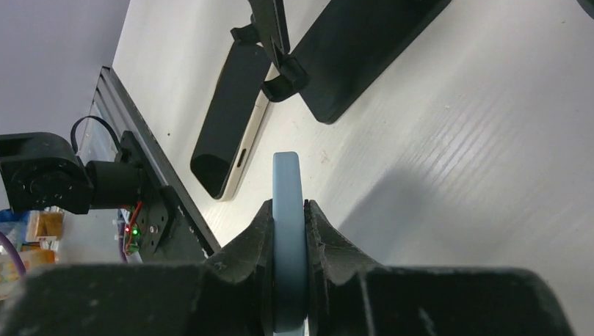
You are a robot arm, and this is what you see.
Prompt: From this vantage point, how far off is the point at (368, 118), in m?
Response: Approx. 0.211 meters.

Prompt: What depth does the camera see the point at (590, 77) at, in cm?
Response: Approx. 13.9 centimeters.

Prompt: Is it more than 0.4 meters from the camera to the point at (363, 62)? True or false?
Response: False.

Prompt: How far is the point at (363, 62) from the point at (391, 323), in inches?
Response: Approx. 8.0 inches.

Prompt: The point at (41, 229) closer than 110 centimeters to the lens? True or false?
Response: True.

